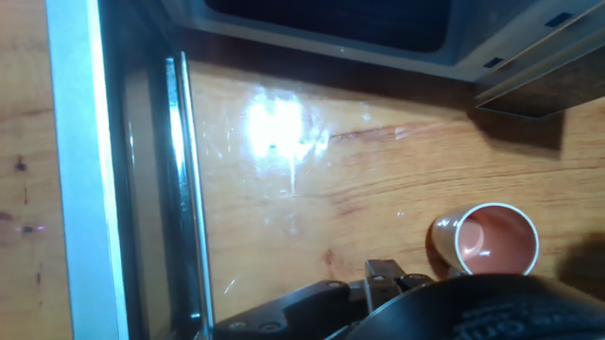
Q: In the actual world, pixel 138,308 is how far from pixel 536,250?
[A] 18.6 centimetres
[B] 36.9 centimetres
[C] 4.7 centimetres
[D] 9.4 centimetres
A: [B] 36.9 centimetres
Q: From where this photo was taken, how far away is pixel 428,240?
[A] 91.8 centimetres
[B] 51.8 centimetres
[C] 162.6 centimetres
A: [B] 51.8 centimetres
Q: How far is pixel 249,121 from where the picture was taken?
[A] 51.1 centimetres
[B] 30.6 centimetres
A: [A] 51.1 centimetres
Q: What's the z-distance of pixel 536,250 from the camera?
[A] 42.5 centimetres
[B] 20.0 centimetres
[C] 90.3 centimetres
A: [A] 42.5 centimetres
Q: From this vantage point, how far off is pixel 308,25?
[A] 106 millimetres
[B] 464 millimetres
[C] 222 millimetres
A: [B] 464 millimetres
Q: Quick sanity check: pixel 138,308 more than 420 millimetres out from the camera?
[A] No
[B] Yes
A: [A] No
